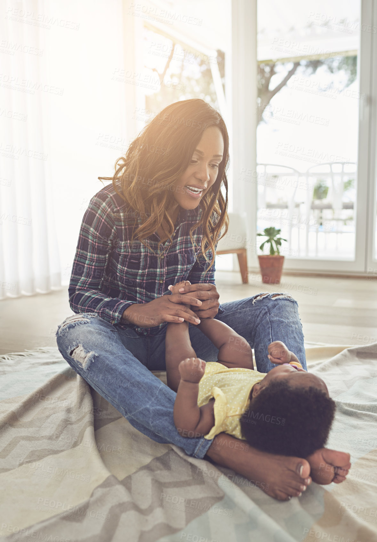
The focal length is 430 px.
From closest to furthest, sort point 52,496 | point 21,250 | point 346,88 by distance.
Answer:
point 52,496 < point 21,250 < point 346,88

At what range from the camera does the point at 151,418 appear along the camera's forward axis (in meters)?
0.86

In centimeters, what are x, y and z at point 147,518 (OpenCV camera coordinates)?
(-7, 42, 73)

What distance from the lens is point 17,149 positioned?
8.51 feet

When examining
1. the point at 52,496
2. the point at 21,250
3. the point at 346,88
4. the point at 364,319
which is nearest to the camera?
the point at 52,496

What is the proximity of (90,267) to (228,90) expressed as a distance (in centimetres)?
299

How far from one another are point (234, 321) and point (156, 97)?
312cm

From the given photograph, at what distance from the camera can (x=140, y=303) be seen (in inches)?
45.6

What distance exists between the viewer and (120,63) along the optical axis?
11.2 ft

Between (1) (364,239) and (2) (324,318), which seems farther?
(1) (364,239)

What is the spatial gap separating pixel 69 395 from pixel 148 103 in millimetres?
3140

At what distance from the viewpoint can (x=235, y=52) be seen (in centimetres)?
344

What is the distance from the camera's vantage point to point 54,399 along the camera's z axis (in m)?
1.22

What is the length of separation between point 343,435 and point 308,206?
271cm

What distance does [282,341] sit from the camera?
108cm

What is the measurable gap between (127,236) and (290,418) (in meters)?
0.65

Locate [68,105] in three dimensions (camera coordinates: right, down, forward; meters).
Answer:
(-0.81, -1.12, 2.93)

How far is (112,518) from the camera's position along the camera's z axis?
2.39 ft

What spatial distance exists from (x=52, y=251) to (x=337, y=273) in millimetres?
2116

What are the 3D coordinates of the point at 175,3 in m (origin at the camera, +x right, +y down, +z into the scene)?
(-0.11, -2.23, 3.61)

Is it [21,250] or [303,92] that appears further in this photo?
[303,92]

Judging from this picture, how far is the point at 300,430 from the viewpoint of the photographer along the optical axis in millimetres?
730

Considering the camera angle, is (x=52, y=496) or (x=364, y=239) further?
(x=364, y=239)
